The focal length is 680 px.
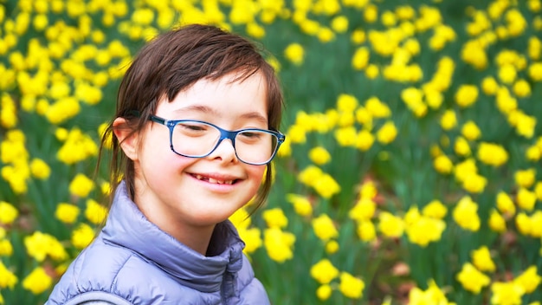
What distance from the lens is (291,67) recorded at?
480 cm

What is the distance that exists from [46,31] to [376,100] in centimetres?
272

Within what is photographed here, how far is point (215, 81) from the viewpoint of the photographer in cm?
138

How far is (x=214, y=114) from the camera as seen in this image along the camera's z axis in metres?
1.37

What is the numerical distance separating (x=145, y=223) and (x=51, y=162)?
198 centimetres

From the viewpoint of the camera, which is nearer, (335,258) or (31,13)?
(335,258)

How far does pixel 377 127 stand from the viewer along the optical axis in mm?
3842

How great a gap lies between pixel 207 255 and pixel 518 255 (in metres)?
1.73

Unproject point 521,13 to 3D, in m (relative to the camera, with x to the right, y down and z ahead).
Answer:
(2.15, -1.19, 5.88)

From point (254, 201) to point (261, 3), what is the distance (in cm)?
358

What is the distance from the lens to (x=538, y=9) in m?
6.01

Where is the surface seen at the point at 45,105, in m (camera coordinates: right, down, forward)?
(-1.23, -0.26, 3.74)

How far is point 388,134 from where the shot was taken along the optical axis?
11.8ft

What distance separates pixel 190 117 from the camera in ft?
4.52

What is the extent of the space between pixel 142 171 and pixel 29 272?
1.12m

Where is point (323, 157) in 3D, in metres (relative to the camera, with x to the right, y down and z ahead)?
(0.25, 0.02, 3.32)

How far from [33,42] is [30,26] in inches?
37.3

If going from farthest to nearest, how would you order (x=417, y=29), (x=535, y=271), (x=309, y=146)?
(x=417, y=29) → (x=309, y=146) → (x=535, y=271)

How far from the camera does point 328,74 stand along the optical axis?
452 cm

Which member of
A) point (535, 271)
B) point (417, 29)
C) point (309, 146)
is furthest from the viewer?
point (417, 29)

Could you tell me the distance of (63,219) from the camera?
2713 millimetres

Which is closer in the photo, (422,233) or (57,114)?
(422,233)

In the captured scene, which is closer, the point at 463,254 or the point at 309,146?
the point at 463,254
